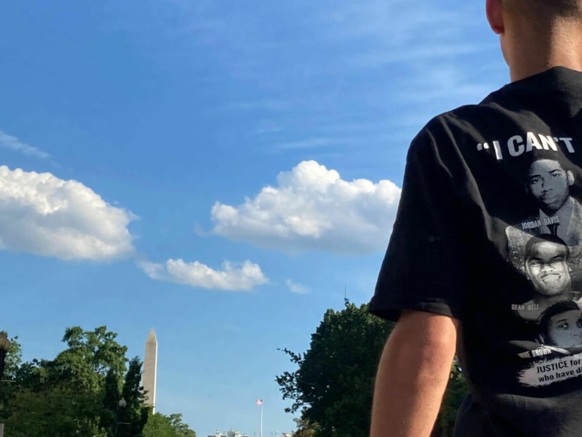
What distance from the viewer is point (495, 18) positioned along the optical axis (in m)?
2.44

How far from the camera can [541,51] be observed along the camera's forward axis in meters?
2.34

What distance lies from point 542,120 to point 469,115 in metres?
0.14

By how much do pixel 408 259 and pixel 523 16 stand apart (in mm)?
617

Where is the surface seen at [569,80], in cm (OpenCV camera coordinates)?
(52, -26, 223)

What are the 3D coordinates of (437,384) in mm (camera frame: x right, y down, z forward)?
(250, 282, 2007)

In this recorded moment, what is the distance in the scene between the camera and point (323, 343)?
243 ft

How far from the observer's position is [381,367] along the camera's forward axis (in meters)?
2.01

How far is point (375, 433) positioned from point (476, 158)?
523 mm

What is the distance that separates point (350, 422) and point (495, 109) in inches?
2685

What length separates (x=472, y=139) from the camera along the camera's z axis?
214 cm

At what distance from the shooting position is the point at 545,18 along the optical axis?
92.1 inches

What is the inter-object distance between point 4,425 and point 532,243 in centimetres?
5809

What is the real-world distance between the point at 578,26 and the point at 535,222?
1.57ft

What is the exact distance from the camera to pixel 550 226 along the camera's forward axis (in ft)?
6.89

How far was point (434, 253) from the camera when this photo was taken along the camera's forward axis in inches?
80.8

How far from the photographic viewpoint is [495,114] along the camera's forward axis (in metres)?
2.17

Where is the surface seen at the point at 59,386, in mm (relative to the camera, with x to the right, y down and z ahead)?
(-15160, 11000, 77155)
